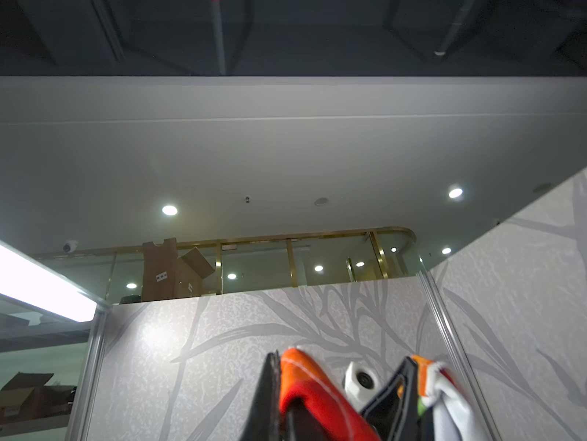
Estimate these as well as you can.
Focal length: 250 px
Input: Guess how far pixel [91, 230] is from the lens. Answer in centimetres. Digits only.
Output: 216.0
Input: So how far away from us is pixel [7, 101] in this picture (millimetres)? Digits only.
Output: 1209
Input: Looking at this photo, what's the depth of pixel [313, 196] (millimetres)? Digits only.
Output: 2286
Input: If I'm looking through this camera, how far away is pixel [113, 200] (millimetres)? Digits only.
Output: 1901
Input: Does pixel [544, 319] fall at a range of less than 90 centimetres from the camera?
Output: Yes
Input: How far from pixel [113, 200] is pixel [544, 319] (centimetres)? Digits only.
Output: 240.9
